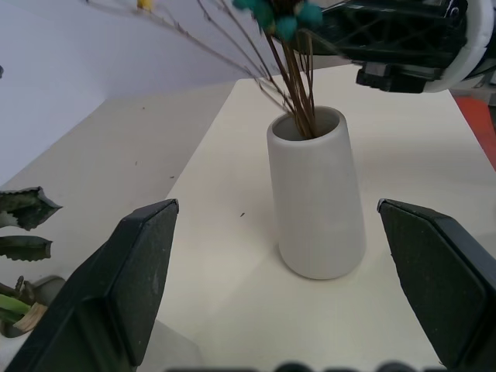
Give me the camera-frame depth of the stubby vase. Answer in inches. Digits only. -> 8.6
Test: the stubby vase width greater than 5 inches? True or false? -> false
